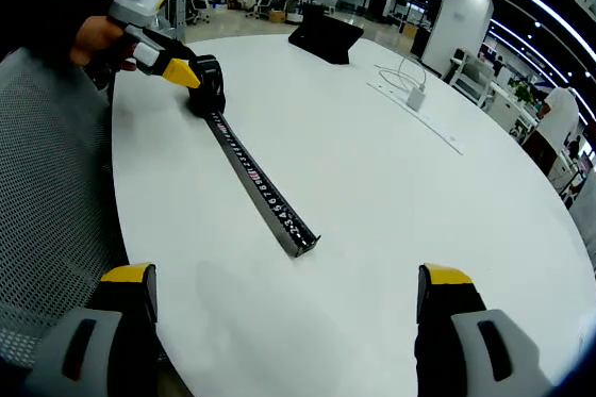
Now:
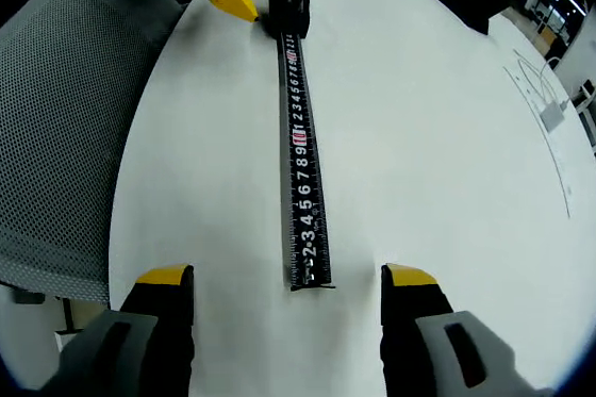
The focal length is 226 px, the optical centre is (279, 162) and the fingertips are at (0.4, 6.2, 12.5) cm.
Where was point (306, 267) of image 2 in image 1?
[296, 238]
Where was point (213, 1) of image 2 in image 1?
[166, 77]
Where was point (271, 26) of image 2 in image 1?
[196, 109]
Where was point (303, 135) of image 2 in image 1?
[256, 174]
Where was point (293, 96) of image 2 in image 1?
[236, 153]
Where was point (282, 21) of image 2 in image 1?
[207, 103]
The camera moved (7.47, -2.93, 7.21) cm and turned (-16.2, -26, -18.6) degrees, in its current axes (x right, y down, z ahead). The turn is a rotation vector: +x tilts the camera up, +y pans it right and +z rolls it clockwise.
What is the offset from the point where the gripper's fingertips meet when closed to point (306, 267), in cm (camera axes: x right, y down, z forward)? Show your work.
Same point in image 1: (296, 238)
Lens distortion: small
Corrected for the turn = (296, 238) rotated by (16.2, 26, 18.6) degrees = (387, 196)
Disparity in x = 387 - 306 = 81 px
Pixels from centre = 387 - 279 = 108 px
Depth = (focal length · move right - pixels from centre · move ahead) / disparity = (226 · 7.47 - 108 · 7.21) / 81 = (1688.22 - 778.68) / 81 = 909.54 / 81 = 11.2 cm
Right of the camera ≈ 1.4 cm
Down from the camera ≈ 5.6 cm
Offset = (right, down, depth) - fingertips = (1.4, 5.6, 11.2) - (0.4, 6.2, 12.5) = (1.0, -0.6, -1.3) cm
Would the fingertips close on that exact spot? yes
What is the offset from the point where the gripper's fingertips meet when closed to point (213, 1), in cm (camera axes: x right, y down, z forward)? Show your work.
Same point in image 1: (166, 77)
Lens distortion: large, but it has little effect on this depth
Corrected for the turn = (166, 77) rotated by (16.2, 26, 18.6) degrees = (312, -14)
Disparity in x = 312 - 213 = 99 px
Pixels from centre = 312 - 279 = 33 px
Depth = (focal length · move right - pixels from centre · move ahead) / disparity = (226 · 7.47 - 33 · 7.21) / 99 = (1688.22 - 237.93) / 99 = 1450.29 / 99 = 14.6 cm
Right of the camera ≈ -5.5 cm
Down from the camera ≈ -13.3 cm
Offset = (right, down, depth) - fingertips = (-5.5, -13.3, 14.6) - (0.4, 6.2, 12.5) = (-5.9, -19.5, 2.1) cm
Would the fingertips close on that exact spot? no
